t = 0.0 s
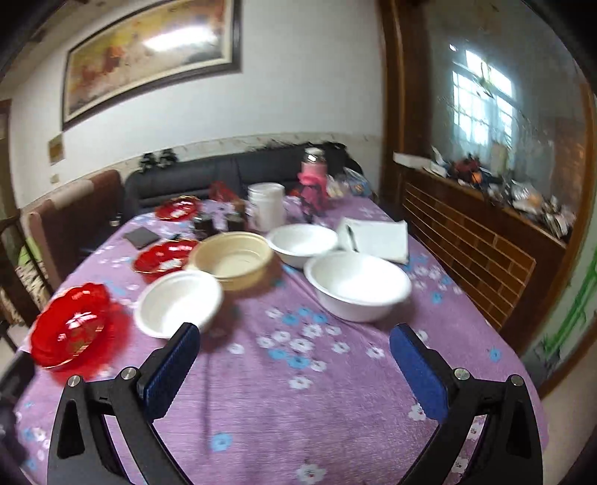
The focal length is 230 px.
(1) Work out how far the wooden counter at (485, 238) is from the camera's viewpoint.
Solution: I'd estimate 0.699 metres.
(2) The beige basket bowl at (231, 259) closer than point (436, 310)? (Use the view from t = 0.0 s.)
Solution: No
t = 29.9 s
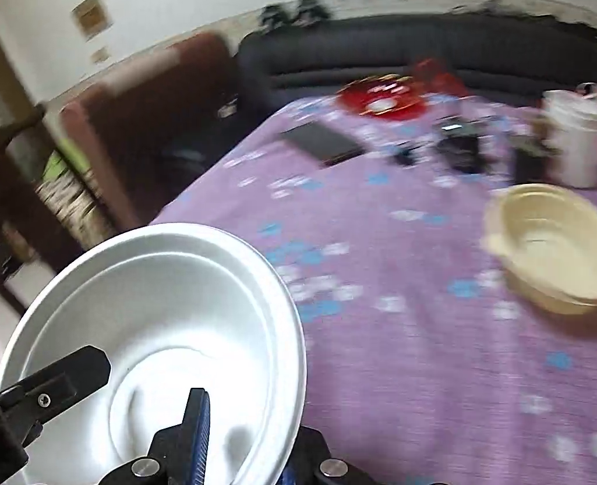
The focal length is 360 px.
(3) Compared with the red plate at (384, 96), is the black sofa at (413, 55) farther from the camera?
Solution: Yes
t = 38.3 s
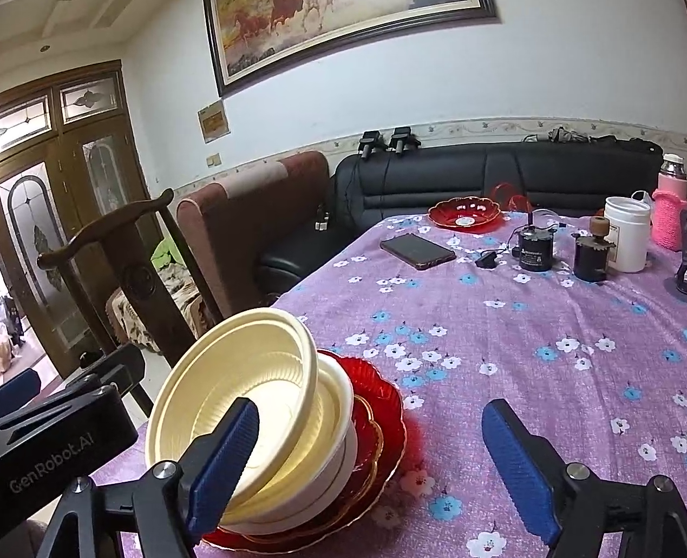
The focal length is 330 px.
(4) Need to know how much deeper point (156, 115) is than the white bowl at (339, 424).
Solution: Depth difference is 2.360 metres.
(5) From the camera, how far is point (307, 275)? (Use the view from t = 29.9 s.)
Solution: It's about 0.337 metres away.
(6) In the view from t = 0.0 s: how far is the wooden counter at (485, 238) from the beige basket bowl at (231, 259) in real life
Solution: Close to 0.946 metres.
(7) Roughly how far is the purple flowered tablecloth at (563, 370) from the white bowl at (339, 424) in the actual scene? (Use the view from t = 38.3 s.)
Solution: ~0.246 metres
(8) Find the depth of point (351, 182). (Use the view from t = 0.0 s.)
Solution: About 1.299 metres.
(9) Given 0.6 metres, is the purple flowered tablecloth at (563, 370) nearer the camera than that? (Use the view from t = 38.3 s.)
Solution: Yes
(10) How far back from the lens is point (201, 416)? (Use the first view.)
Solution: Its depth is about 0.189 metres.
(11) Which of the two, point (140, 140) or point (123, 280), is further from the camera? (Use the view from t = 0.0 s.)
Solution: It would be point (140, 140).
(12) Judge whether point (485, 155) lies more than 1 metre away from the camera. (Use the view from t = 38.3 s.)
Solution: Yes
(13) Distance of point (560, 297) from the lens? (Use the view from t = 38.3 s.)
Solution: Around 0.378 metres.
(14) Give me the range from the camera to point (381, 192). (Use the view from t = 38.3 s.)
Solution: 1.664 metres from the camera.
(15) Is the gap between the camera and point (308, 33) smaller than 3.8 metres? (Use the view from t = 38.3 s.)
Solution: Yes
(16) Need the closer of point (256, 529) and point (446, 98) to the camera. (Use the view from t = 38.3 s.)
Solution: Point (256, 529) is closest.
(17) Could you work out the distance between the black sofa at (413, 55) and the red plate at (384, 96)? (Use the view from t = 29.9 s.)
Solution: Approximately 0.828 metres.
